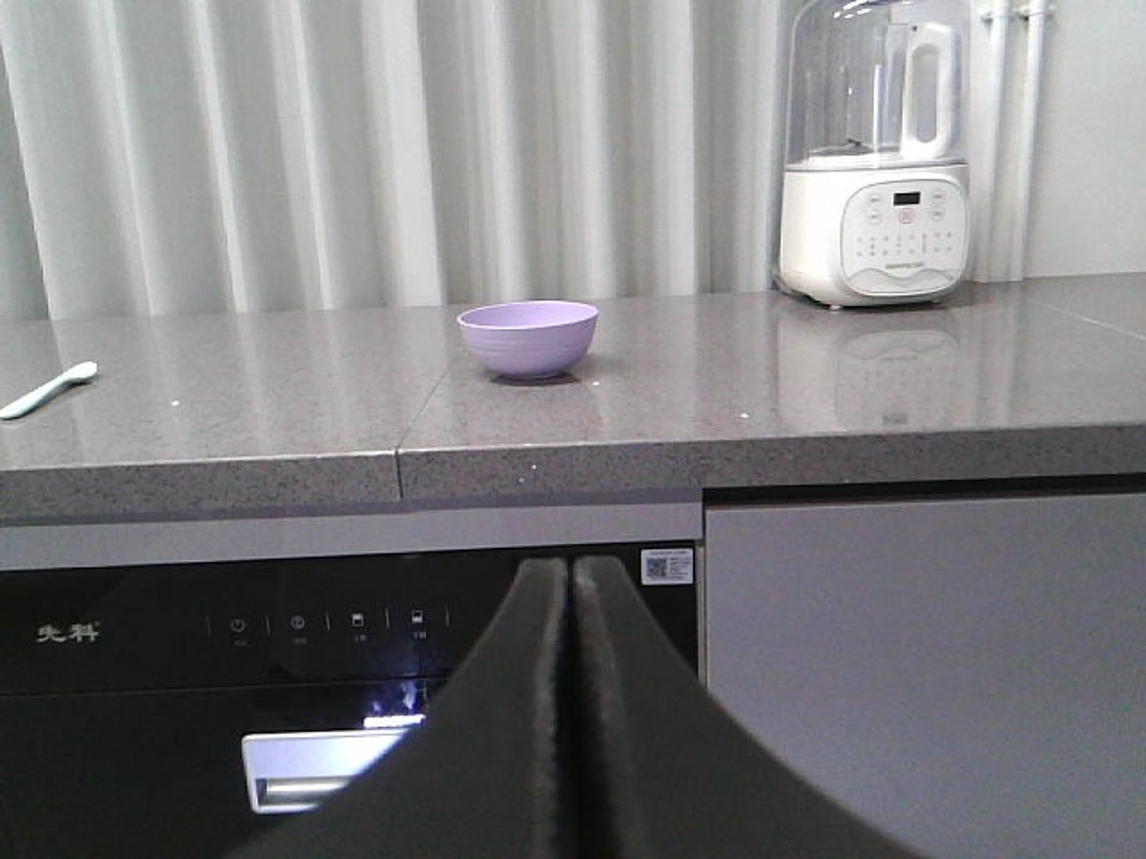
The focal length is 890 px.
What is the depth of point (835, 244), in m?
1.023
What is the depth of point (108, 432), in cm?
72.5
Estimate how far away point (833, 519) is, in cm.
66.2
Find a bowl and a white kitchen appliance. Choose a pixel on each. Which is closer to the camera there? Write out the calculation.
Bowl: at (523, 339), depth ≈ 77.2 cm
White kitchen appliance: at (872, 224), depth ≈ 100.7 cm
Depths: 77.2 < 100.7
Answer: bowl
